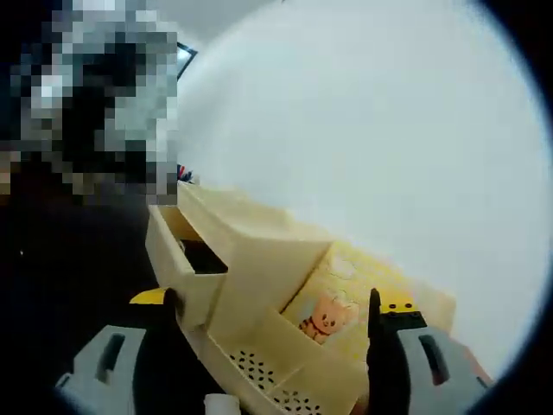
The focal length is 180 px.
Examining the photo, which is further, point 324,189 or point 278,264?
point 324,189

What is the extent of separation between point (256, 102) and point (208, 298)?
0.54 m

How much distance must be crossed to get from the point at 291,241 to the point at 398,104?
12.57 inches

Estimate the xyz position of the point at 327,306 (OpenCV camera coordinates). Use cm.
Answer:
(5.7, 10.8, 17.1)

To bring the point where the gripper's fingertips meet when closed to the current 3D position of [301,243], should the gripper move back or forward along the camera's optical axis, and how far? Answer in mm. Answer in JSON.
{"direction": "forward", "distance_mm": 39}

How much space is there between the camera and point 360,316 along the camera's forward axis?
0.15 meters

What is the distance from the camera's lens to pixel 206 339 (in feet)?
0.38

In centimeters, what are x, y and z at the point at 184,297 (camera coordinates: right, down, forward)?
(-5.6, 5.6, 9.3)

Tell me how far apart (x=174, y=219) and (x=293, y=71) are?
1.625 ft

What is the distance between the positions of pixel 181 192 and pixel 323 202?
0.23m

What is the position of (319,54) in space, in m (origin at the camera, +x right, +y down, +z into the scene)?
(0.124, -0.423, 0.365)

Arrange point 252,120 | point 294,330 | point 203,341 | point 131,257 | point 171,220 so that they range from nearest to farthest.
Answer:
point 203,341 < point 294,330 < point 171,220 < point 131,257 < point 252,120

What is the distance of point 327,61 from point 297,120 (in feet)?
0.66

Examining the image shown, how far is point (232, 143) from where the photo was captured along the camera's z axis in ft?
1.68

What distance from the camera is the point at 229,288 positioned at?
11.9 centimetres

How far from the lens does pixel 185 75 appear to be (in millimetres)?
1450

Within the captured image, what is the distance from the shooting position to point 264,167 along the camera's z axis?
412 millimetres

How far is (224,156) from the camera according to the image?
52.4cm

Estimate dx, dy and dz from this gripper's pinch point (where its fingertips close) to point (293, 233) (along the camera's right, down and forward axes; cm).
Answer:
(0.8, -2.8, 6.2)

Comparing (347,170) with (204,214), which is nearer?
(204,214)

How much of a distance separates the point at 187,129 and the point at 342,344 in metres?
1.02

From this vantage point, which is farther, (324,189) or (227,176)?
(227,176)

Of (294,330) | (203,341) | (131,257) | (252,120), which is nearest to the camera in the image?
(203,341)

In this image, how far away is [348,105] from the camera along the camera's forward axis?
0.999 feet

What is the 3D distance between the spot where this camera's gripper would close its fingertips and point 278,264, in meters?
0.03

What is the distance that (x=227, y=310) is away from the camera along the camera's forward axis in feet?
0.41

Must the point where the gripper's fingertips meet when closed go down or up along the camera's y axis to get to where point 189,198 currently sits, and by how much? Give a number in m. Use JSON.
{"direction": "up", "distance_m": 0.064}
